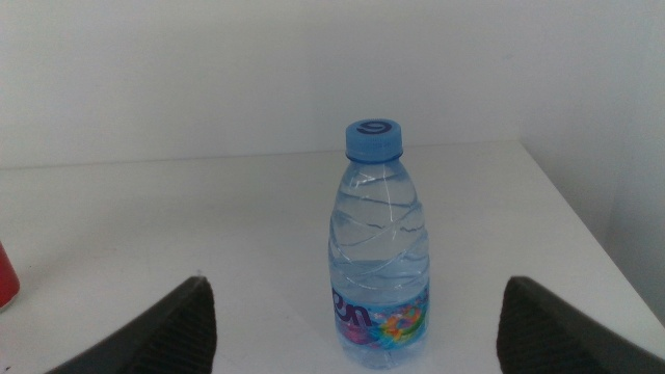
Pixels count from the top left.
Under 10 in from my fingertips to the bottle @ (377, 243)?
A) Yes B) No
A)
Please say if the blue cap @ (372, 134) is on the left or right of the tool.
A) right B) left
A)
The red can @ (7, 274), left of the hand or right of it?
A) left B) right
A)
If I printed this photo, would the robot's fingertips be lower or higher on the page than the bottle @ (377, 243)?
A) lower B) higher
A)
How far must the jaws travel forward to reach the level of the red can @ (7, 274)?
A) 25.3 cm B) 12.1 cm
A)
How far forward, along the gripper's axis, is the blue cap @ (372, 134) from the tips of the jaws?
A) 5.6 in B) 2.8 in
A)
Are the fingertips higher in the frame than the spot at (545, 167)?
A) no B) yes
A)
